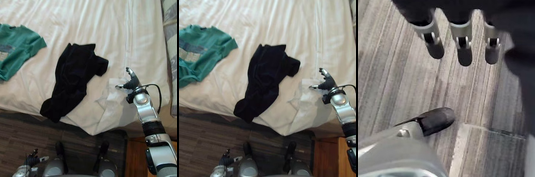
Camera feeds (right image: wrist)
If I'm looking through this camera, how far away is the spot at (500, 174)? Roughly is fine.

54 centimeters

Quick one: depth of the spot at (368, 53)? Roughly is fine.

58 centimeters

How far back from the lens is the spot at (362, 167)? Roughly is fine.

15 centimeters

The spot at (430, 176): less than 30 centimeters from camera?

yes

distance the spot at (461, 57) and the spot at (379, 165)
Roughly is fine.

13 centimeters

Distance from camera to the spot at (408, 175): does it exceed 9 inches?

no

